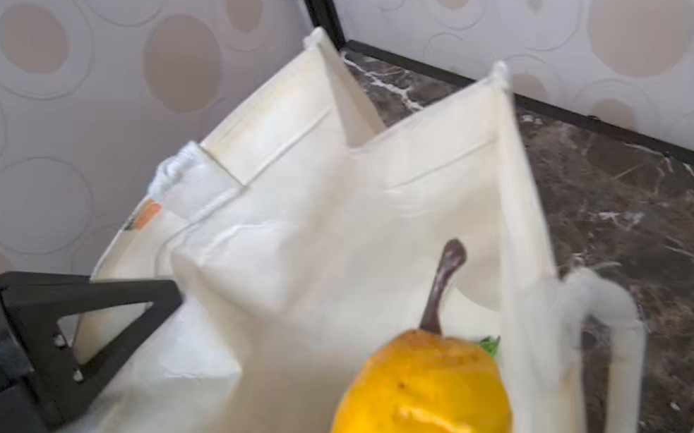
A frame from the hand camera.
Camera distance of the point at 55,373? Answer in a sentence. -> Relative to the camera, the point at 55,373 sits at a depth of 24.2 centimeters.
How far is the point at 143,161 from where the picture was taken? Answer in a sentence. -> The distance from the camera to the point at 143,161 is 64.1 centimeters.
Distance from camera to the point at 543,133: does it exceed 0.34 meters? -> Yes.
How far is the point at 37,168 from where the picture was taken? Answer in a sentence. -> The distance between the lens and the point at 37,168 is 55.5 centimeters.
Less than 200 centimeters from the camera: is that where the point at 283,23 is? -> Yes.
